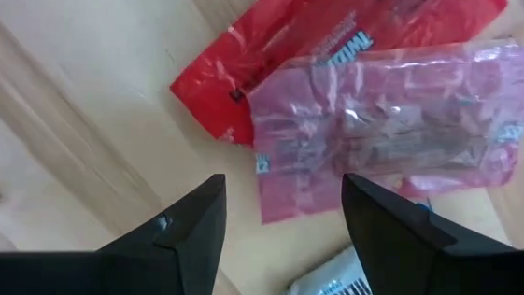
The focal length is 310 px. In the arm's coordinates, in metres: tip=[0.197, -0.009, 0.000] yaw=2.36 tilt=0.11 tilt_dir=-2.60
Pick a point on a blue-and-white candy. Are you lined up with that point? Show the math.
Blue-and-white candy: at (335, 294)
Spot straight below the gripper: (291, 179)
Offset right in the image ≈ 0.020 m
Offset up in the image ≈ -0.051 m
Image right, in the arm's axes = (cos(yaw), sin(yaw)) = (cos(2.36), sin(2.36)) = (-0.710, 0.704)
Image up, in the arm's axes = (-sin(yaw), cos(yaw)) = (-0.704, -0.710)
Move = offset right × image right + offset up × image up = 0.020 × (-0.710, 0.704) + (-0.051) × (-0.704, -0.710) = (0.022, 0.050) m
Target = tip + move = (0.197, -0.009) + (0.022, 0.050) = (0.219, 0.041) m
Distance to move = √(0.022² + 0.050²) = 0.055 m
Lined up (within 0.02 m)? 0.055 ≥ 0.02, so no
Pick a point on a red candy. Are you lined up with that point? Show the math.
Red candy: at (340, 28)
Spot straight below the gripper: (291, 179)
Offset right in the image ≈ 0.016 m
Offset up in the image ≈ 0.055 m
Image right, in the arm's axes = (cos(yaw), sin(yaw)) = (cos(2.36), sin(2.36)) = (-0.710, 0.704)
Image up, in the arm's axes = (-sin(yaw), cos(yaw)) = (-0.704, -0.710)
Move = offset right × image right + offset up × image up = 0.016 × (-0.710, 0.704) + 0.055 × (-0.704, -0.710) = (-0.050, -0.028) m
Target = tip + move = (0.197, -0.009) + (-0.050, -0.028) = (0.147, -0.037) m
Distance to move = √((-0.050)² + (-0.028)²) = 0.057 m
Lined up (within 0.02 m)? 0.057 ≥ 0.02, so no
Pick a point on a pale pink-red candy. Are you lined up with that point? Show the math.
Pale pink-red candy: at (396, 126)
Spot straight below the gripper: (291, 179)
Offset right in the image ≈ 0.038 m
Offset up in the image ≈ 0.021 m
Image right, in the arm's axes = (cos(yaw), sin(yaw)) = (cos(2.36), sin(2.36)) = (-0.710, 0.704)
Image up, in the arm's axes = (-sin(yaw), cos(yaw)) = (-0.704, -0.710)
Move = offset right × image right + offset up × image up = 0.038 × (-0.710, 0.704) + 0.021 × (-0.704, -0.710) = (-0.042, 0.012) m
Target = tip + move = (0.197, -0.009) + (-0.042, 0.012) = (0.155, 0.003) m
Distance to move = √((-0.042)² + 0.012²) = 0.044 m
Lined up (within 0.02 m)? 0.044 ≥ 0.02, so no
